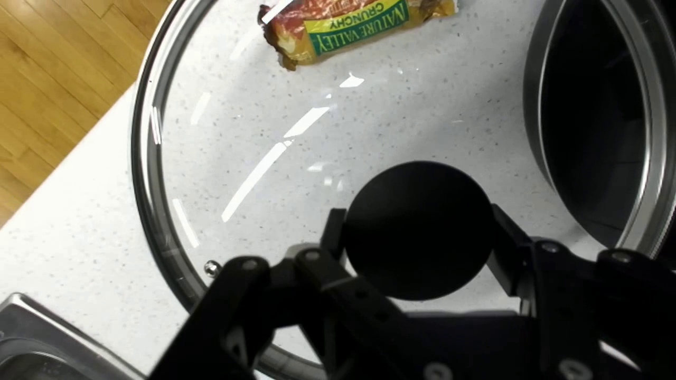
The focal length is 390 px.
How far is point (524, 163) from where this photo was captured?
1.022 feet

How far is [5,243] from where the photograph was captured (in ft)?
1.105

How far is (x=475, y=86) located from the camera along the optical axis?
0.290 metres

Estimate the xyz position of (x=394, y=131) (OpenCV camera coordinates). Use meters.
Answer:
(0.041, -0.042, 0.302)

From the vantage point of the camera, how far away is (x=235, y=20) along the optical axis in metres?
0.273

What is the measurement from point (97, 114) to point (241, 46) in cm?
111.1

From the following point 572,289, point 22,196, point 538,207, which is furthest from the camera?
point 22,196

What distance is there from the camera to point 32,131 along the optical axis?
3.876ft

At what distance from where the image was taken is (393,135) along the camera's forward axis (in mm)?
303

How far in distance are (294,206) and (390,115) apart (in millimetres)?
109

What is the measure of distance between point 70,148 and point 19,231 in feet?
3.439

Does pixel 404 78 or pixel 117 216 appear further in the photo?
pixel 117 216

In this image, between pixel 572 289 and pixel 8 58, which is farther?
pixel 8 58

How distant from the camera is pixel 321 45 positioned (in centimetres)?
25.7

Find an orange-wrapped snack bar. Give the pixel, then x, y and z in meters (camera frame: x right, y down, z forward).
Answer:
(353, 26), at (0.008, -0.103, 0.250)

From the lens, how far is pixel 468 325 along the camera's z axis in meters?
0.090

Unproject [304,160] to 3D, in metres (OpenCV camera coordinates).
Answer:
(-0.030, -0.020, 0.310)

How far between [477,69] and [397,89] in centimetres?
6.0
